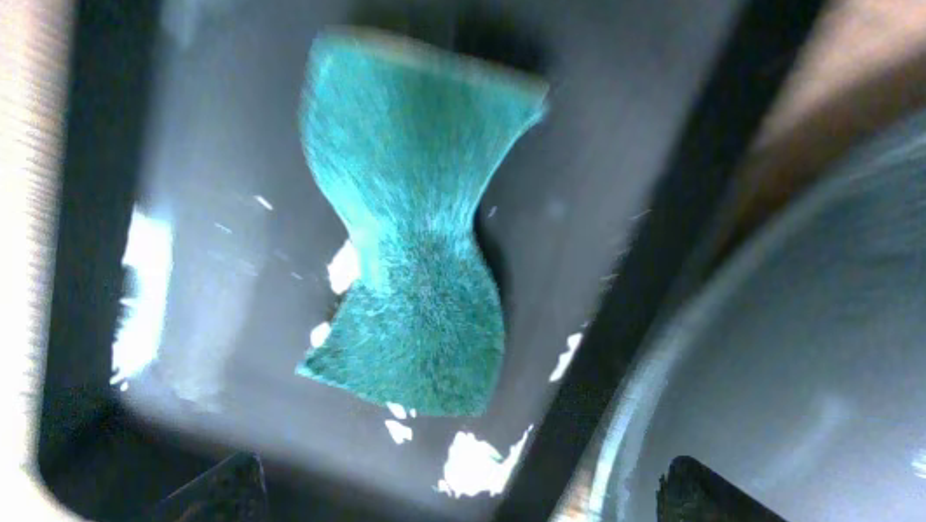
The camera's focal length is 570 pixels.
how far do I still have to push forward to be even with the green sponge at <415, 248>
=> Around 97 mm
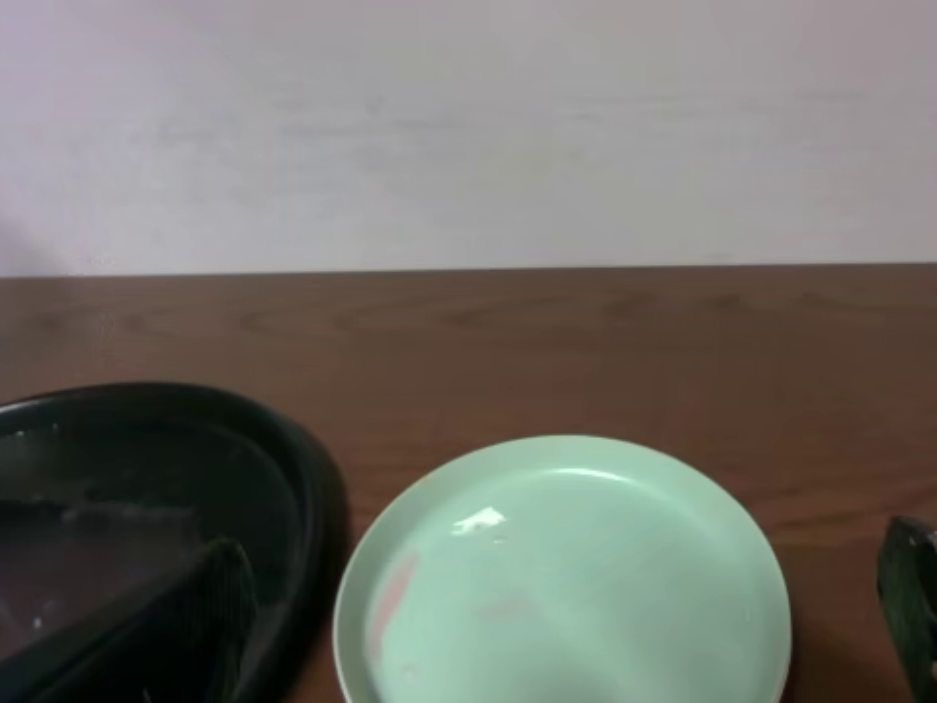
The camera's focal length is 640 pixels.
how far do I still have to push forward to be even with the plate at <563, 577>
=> Around 151 mm
